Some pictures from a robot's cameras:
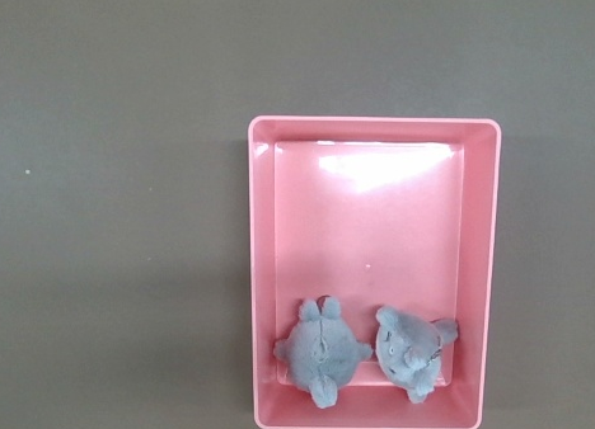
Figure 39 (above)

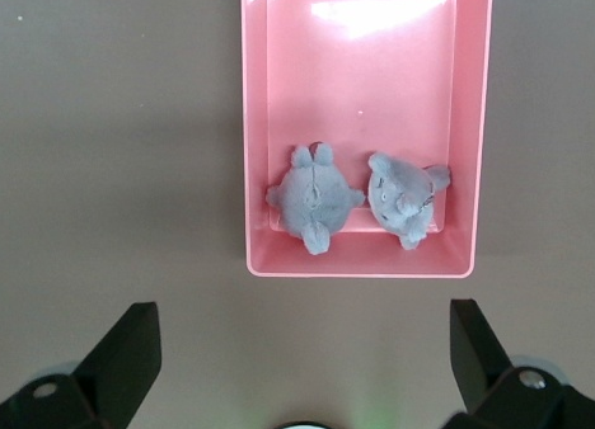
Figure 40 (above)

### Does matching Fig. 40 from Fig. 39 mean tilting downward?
Yes.

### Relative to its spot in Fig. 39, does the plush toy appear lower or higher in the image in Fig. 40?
Higher.

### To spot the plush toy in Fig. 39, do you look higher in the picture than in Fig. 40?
No.

